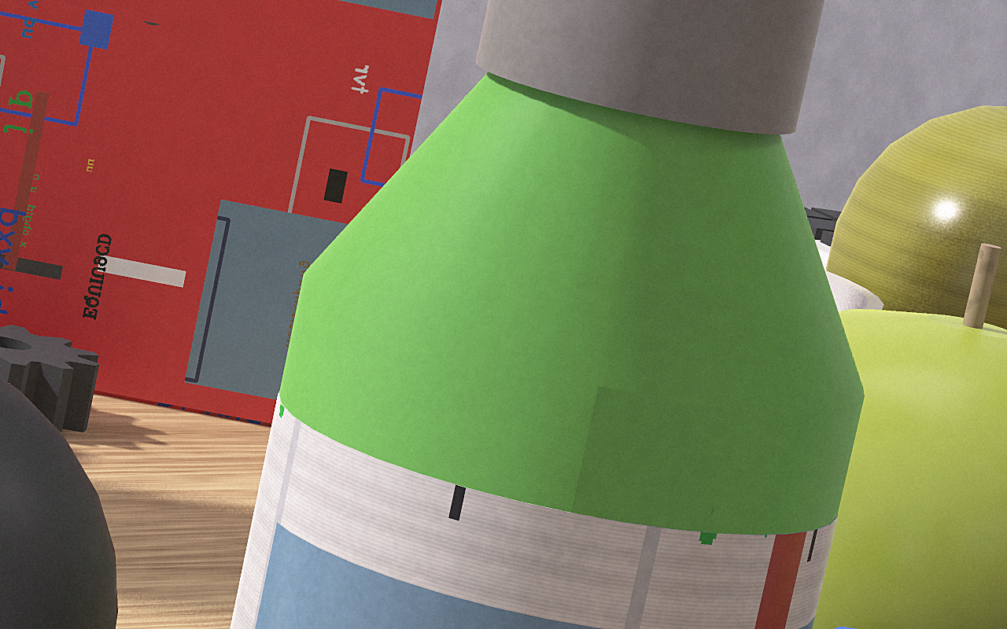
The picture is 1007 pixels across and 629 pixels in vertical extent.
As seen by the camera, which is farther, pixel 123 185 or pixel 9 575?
pixel 123 185

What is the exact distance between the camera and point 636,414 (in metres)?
0.339

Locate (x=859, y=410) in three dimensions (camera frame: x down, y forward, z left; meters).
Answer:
(0.009, 0.360, -0.033)

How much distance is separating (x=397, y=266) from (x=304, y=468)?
0.020 meters

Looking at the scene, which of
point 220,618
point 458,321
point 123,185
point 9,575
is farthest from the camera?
point 123,185

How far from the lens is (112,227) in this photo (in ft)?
2.231

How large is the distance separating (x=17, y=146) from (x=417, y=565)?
345 millimetres

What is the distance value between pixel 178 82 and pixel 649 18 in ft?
1.113

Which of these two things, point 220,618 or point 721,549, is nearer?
point 721,549

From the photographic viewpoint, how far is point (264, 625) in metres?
0.356

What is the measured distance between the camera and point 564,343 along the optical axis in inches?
13.36

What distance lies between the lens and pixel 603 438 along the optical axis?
13.35 inches

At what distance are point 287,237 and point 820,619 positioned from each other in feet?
0.814

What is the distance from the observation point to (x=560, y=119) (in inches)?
13.70

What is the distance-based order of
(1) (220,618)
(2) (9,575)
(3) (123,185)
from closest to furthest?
(2) (9,575) → (1) (220,618) → (3) (123,185)

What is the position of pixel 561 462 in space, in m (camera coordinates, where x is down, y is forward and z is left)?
(0.013, 0.339, -0.005)

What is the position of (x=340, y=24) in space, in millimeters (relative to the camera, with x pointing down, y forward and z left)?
(-50, 677, 28)

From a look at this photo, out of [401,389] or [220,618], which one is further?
[220,618]

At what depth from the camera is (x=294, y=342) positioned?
35.9cm

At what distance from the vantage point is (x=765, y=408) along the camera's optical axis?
13.53 inches

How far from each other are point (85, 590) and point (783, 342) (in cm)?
9.2

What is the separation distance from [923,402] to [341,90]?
0.780 ft

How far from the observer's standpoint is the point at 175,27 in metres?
0.674
